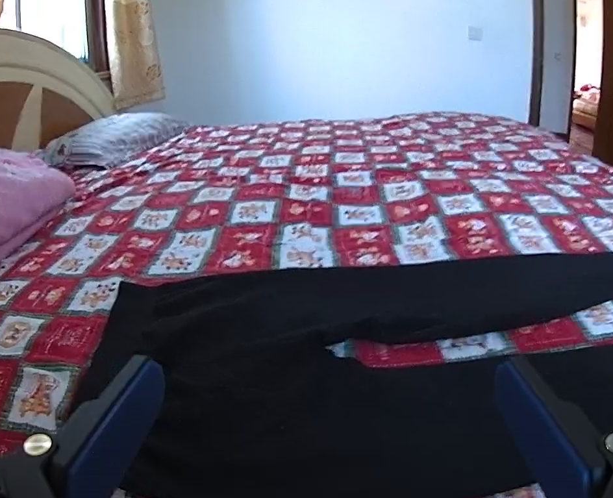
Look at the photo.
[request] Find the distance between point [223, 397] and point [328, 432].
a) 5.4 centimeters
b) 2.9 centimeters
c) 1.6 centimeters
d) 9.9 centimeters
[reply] d) 9.9 centimeters
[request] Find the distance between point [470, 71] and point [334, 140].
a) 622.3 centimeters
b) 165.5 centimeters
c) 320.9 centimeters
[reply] b) 165.5 centimeters
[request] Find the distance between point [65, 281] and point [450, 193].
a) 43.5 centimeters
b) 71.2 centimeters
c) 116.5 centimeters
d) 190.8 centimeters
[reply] b) 71.2 centimeters
